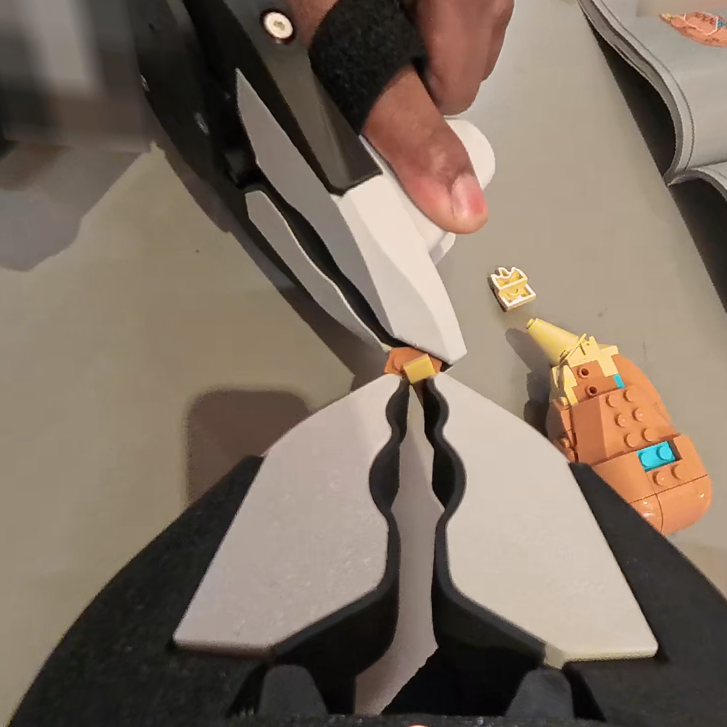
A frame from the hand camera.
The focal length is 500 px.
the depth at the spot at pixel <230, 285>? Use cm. 22.8
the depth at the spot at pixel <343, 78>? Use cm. 13.2
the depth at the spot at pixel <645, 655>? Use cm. 5.7
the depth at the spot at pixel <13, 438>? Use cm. 20.1
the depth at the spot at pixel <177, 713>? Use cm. 5.6
